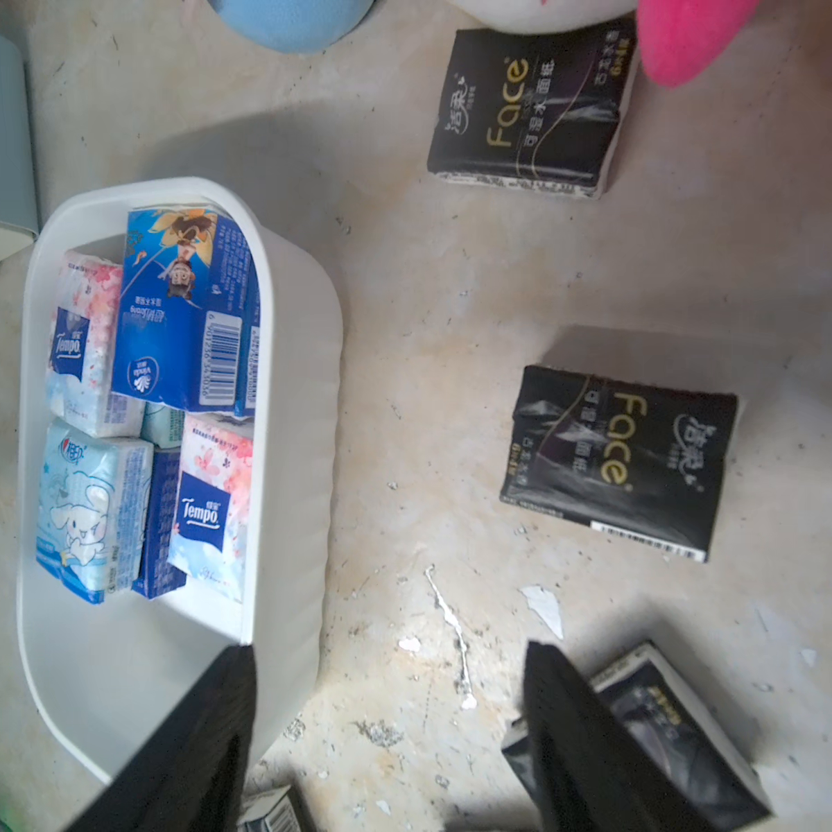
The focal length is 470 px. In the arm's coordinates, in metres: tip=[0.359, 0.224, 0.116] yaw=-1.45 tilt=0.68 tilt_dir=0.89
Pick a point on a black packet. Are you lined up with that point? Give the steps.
Black packet: at (615, 460)
Spot straight below the gripper: (500, 548)
Error right in the image ≈ 0.042 m
Error up in the image ≈ 0.036 m
Image right, in the arm's axes = (cos(yaw), sin(yaw)) = (cos(-1.45), sin(-1.45)) = (0.121, -0.993)
Image up, in the arm's axes = (-sin(yaw), cos(yaw)) = (0.993, 0.121)
Move = error right * image right + error up * image up = 0.042 * (0.121, -0.993) + 0.036 * (0.993, 0.121) = (0.041, -0.037) m
New position = tip + move = (0.359, 0.224) + (0.041, -0.037) = (0.400, 0.187) m
Distance to move = sqrt(0.041^2 + (-0.037)^2) = 0.055 m
Lined up (within 0.02 m)? 0.055 >= 0.02, so no
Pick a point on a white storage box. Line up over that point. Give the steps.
White storage box: at (116, 660)
Spot straight below the gripper: (500, 548)
Error right in the image ≈ -0.199 m
Error up in the image ≈ -0.077 m
Image right, in the arm's axes = (cos(yaw), sin(yaw)) = (cos(-1.45), sin(-1.45)) = (0.121, -0.993)
Image up, in the arm's axes = (-sin(yaw), cos(yaw)) = (0.993, 0.121)
Move = error right * image right + error up * image up = -0.199 * (0.121, -0.993) + (-0.077) * (0.993, 0.121) = (-0.101, 0.188) m
New position = tip + move = (0.359, 0.224) + (-0.101, 0.188) = (0.258, 0.412) m
Distance to move = sqrt((-0.101)^2 + 0.188^2) = 0.213 m
Lined up before the move (within 0.02 m)? 0.213 >= 0.02, so no
